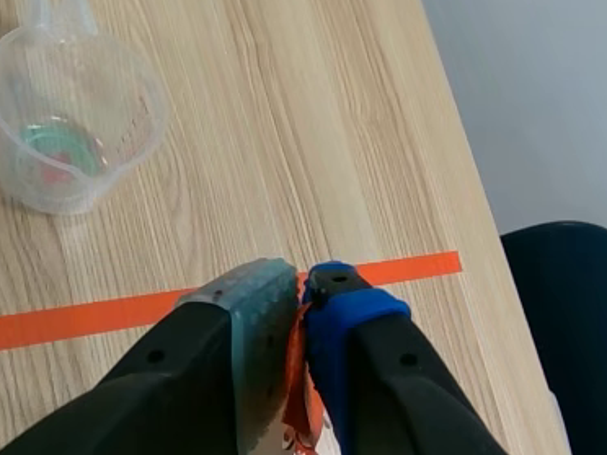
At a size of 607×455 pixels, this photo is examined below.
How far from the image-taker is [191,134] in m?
0.484

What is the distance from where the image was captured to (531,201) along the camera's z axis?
1.299 metres

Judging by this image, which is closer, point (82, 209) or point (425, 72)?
point (82, 209)

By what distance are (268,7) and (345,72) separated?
0.279 feet

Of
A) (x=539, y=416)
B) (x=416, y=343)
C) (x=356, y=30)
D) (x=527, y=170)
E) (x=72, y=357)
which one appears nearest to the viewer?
(x=416, y=343)

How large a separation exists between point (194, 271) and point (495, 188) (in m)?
0.979

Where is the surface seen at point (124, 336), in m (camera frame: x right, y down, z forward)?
(-0.112, 0.069, 0.410)

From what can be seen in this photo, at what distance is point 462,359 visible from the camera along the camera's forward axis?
0.536m

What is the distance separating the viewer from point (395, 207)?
55.6 centimetres

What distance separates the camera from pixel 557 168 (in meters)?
1.200

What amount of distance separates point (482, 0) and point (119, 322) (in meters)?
0.792

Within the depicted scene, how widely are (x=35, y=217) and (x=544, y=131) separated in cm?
95.6

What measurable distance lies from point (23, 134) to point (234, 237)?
15.1cm

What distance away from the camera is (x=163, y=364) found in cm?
8.8

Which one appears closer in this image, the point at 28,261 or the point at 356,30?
the point at 28,261

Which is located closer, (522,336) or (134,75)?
(134,75)

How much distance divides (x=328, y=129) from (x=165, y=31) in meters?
0.148

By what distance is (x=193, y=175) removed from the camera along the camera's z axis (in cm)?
47.4

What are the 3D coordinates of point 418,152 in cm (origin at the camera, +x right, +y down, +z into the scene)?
(10.7, -6.9, 59.2)

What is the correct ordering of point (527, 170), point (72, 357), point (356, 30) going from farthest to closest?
point (527, 170) > point (356, 30) > point (72, 357)

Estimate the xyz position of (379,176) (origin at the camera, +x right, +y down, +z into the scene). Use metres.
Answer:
(0.067, -0.044, 0.560)

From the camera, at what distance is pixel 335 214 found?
0.523m

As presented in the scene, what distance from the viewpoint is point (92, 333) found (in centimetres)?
40.1
